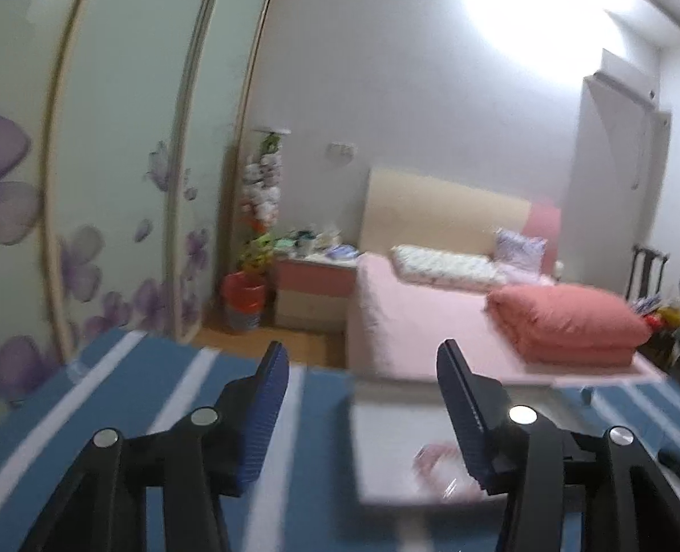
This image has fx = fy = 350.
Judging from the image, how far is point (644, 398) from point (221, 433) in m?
0.76
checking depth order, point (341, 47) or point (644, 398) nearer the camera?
point (644, 398)
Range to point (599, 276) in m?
2.40
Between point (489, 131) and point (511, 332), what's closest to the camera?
point (511, 332)
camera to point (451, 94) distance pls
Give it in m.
2.02
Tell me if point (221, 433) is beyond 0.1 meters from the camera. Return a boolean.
false
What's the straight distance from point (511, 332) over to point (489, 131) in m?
1.46
